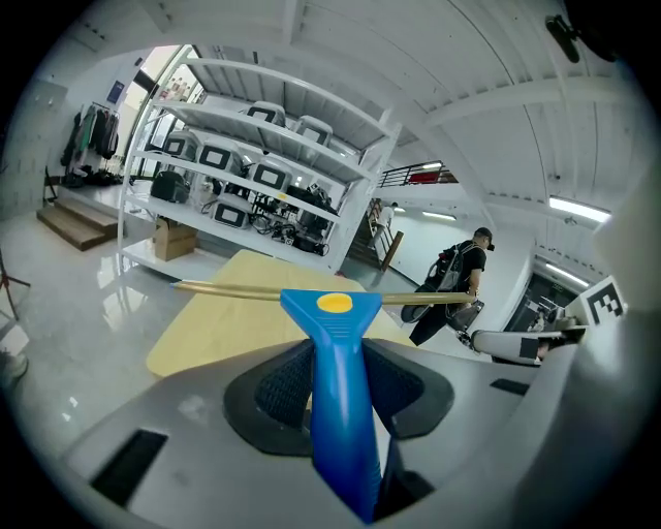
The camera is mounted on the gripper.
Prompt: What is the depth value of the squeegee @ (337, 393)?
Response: 7.2 cm

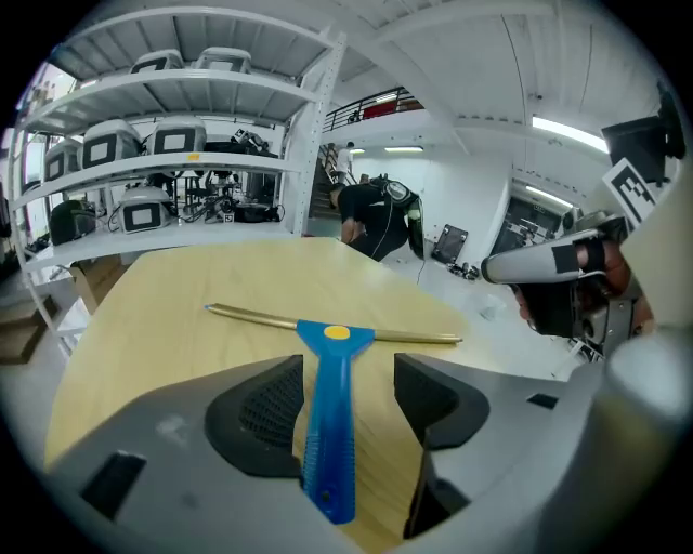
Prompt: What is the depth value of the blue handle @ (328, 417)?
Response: 9.1 cm

